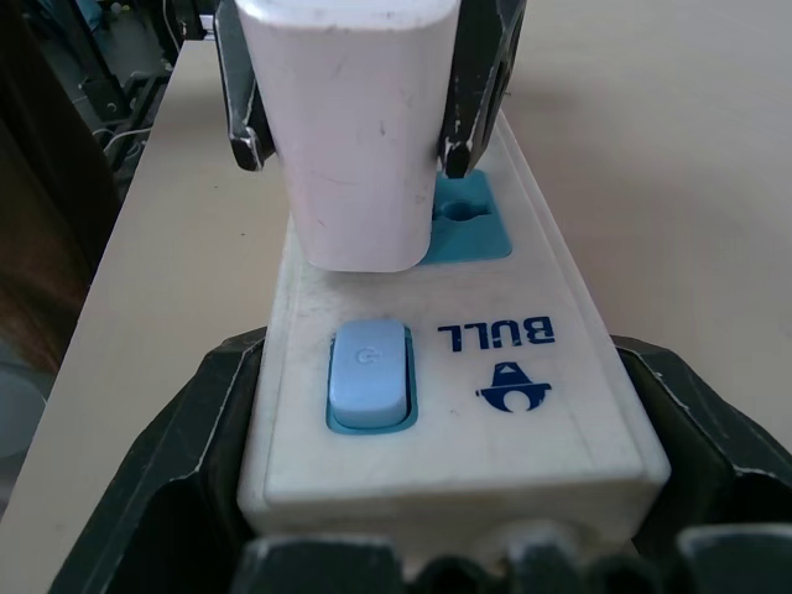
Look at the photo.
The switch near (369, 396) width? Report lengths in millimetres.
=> around 11mm
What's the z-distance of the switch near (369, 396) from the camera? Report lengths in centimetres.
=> around 6.7cm
